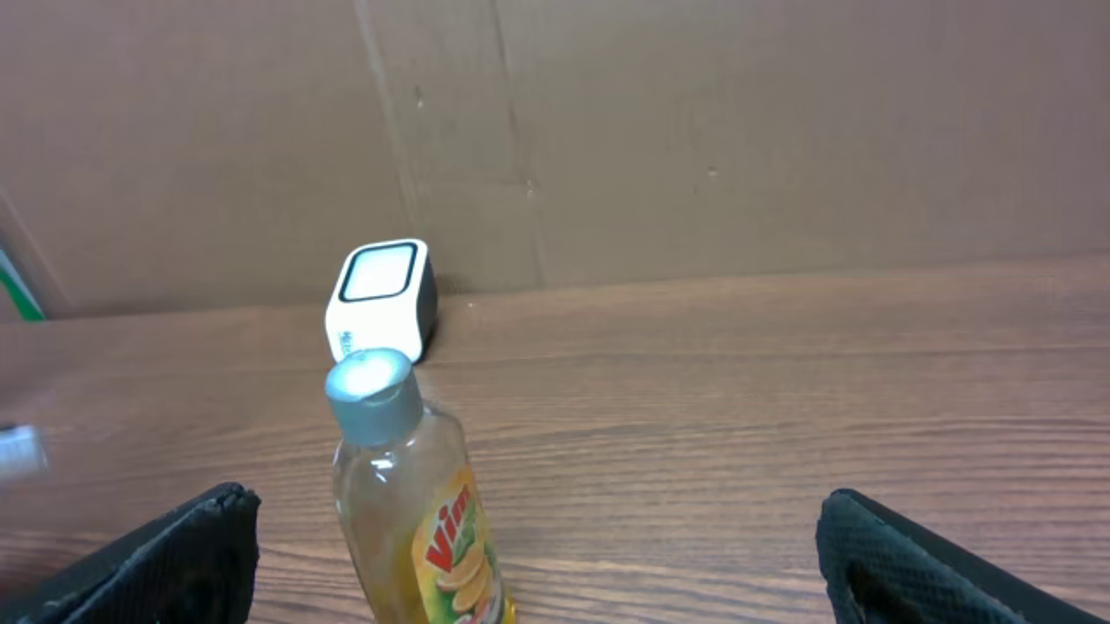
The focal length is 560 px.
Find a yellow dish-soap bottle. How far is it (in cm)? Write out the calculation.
Pixel: (406, 493)
Endpoints: (338, 516), (471, 476)
Size in the image = sqrt((471 - 338)**2 + (516 - 476)**2) = 139 px
Physical size ~ 5.3 cm
Depth = focal length * physical size / size in the image = 560 * 5.3 / 139 = 21.4 cm
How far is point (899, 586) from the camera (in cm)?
7.4
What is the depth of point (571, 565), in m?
0.307
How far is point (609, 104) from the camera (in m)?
0.555
